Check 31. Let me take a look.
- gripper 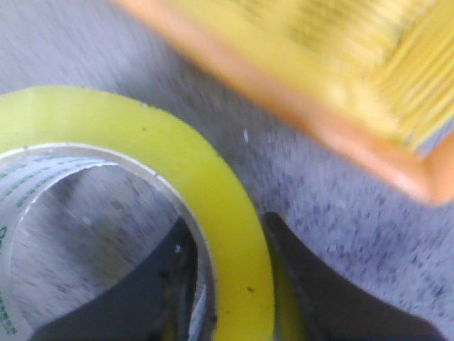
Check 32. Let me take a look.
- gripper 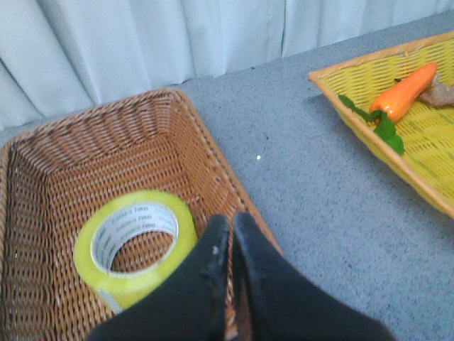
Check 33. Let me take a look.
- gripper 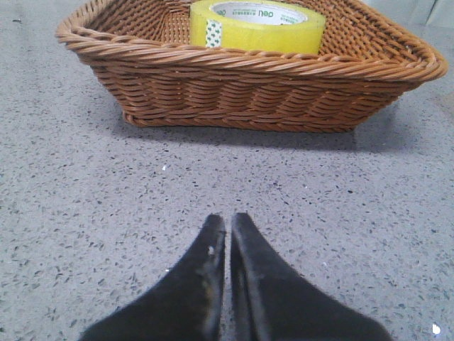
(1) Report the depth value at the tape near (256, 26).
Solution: The camera is 0.254 m from the tape near (256, 26).
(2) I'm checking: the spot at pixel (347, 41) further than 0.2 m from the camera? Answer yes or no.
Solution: Yes.
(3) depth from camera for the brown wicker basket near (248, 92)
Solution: Close to 0.224 m.
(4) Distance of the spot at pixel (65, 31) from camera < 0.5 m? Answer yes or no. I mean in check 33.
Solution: Yes.
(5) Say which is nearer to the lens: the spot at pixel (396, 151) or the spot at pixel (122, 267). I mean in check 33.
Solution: the spot at pixel (122, 267)
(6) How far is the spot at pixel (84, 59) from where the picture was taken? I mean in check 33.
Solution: 0.205 m.
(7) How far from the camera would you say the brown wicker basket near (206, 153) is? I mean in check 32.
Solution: Close to 0.399 m.
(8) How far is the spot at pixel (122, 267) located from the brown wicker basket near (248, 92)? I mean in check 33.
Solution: approx 0.128 m
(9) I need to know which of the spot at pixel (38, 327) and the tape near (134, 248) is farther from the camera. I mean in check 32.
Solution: The tape near (134, 248) lies farther out.
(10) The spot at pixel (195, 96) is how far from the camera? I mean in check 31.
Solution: About 0.174 m from the camera.
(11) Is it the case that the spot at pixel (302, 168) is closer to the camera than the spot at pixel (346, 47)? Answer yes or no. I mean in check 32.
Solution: Yes.
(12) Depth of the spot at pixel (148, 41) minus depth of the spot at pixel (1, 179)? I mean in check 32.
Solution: My estimate is 0.156 m.
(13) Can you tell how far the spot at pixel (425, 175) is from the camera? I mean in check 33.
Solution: 0.235 m from the camera.
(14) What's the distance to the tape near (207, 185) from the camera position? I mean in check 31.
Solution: It's about 0.090 m away.
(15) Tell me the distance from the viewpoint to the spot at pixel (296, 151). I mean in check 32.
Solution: Roughly 0.476 m from the viewpoint.
